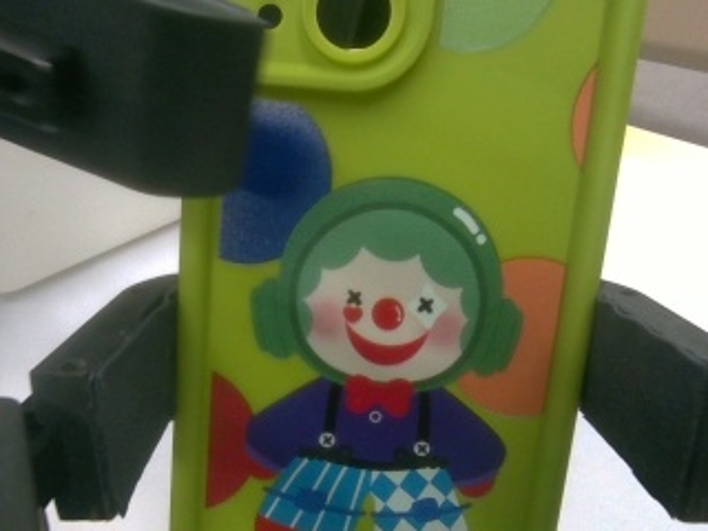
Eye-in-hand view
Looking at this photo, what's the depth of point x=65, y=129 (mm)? 56 millimeters
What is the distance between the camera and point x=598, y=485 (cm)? 19 centimeters
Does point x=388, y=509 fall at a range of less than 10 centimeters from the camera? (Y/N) Y
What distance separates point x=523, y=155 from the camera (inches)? 3 inches
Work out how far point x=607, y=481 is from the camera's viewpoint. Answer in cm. 19 centimeters
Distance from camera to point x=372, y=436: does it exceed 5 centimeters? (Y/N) Y
